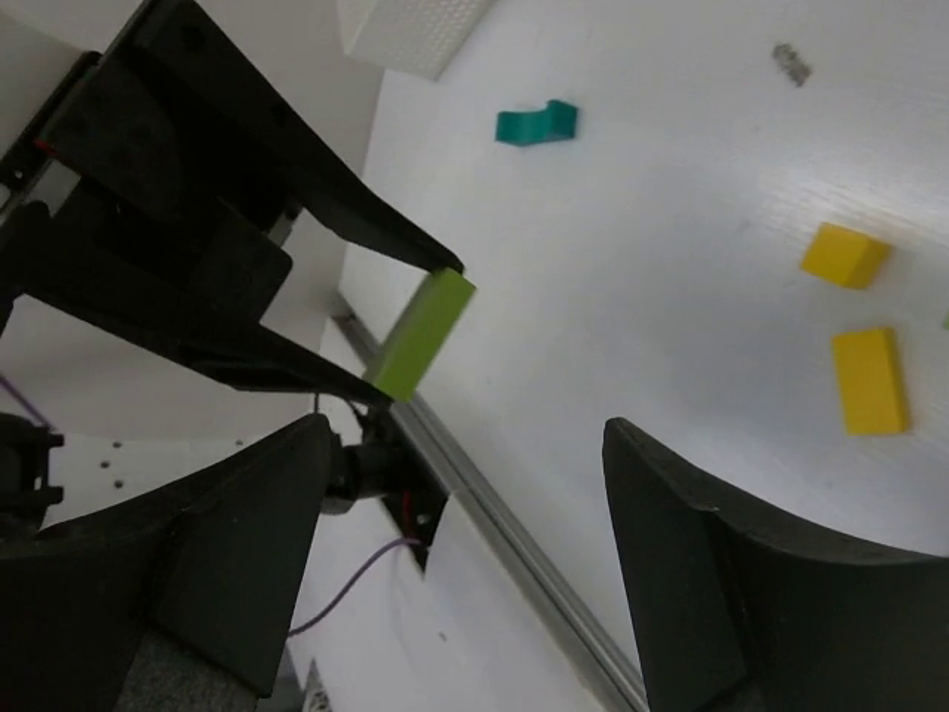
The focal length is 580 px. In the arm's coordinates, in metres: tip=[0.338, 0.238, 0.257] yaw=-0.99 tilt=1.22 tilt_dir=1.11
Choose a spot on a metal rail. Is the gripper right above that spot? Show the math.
Metal rail: at (608, 674)
Where the gripper would land: (860, 411)
Error right in the picture ≈ -0.182 m
Error up in the picture ≈ -0.197 m
Picture right, in the arm's axes = (cos(yaw), sin(yaw)) = (cos(-0.99), sin(-0.99)) = (0.549, -0.836)
Picture up, in the arm's axes = (-sin(yaw), cos(yaw)) = (0.836, 0.549)
Move = error right * picture right + error up * picture up = -0.182 * (0.549, -0.836) + (-0.197) * (0.836, 0.549) = (-0.265, 0.044) m
New position = tip + move = (0.338, 0.238) + (-0.265, 0.044) = (0.073, 0.282) m
Distance to move = sqrt((-0.265)^2 + 0.044^2) = 0.269 m
Lined up (within 0.02 m)? 0.269 >= 0.02, so no
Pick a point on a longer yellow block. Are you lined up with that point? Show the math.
Longer yellow block: at (865, 355)
Where the gripper would land: (860, 411)
Error right in the picture ≈ 0.004 m
Error up in the picture ≈ 0.027 m
Picture right, in the arm's axes = (cos(yaw), sin(yaw)) = (cos(-0.99), sin(-0.99)) = (0.549, -0.836)
Picture up, in the arm's axes = (-sin(yaw), cos(yaw)) = (0.836, 0.549)
Move = error right * picture right + error up * picture up = 0.004 * (0.549, -0.836) + 0.027 * (0.836, 0.549) = (0.025, 0.011) m
New position = tip + move = (0.338, 0.238) + (0.025, 0.011) = (0.363, 0.249) m
Distance to move = sqrt(0.025^2 + 0.011^2) = 0.027 m
Lined up (within 0.02 m)? 0.027 >= 0.02, so no
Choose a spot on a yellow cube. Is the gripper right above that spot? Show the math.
Yellow cube: at (845, 255)
Where the gripper would land: (860, 411)
Error right in the picture ≈ 0.004 m
Error up in the picture ≈ 0.073 m
Picture right, in the arm's axes = (cos(yaw), sin(yaw)) = (cos(-0.99), sin(-0.99)) = (0.549, -0.836)
Picture up, in the arm's axes = (-sin(yaw), cos(yaw)) = (0.836, 0.549)
Move = error right * picture right + error up * picture up = 0.004 * (0.549, -0.836) + 0.073 * (0.836, 0.549) = (0.063, 0.037) m
New position = tip + move = (0.338, 0.238) + (0.063, 0.037) = (0.401, 0.275) m
Distance to move = sqrt(0.063^2 + 0.037^2) = 0.073 m
Lined up (within 0.02 m)? 0.073 >= 0.02, so no
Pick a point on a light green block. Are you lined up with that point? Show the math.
Light green block: at (420, 333)
Where the gripper would land: (860, 411)
Error right in the picture ≈ -0.055 m
Error up in the picture ≈ 0.029 m
Picture right, in the arm's axes = (cos(yaw), sin(yaw)) = (cos(-0.99), sin(-0.99)) = (0.549, -0.836)
Picture up, in the arm's axes = (-sin(yaw), cos(yaw)) = (0.836, 0.549)
Move = error right * picture right + error up * picture up = -0.055 * (0.549, -0.836) + 0.029 * (0.836, 0.549) = (-0.006, 0.062) m
New position = tip + move = (0.338, 0.238) + (-0.006, 0.062) = (0.332, 0.300) m
Distance to move = sqrt((-0.006)^2 + 0.062^2) = 0.062 m
Lined up (within 0.02 m)? 0.062 >= 0.02, so no
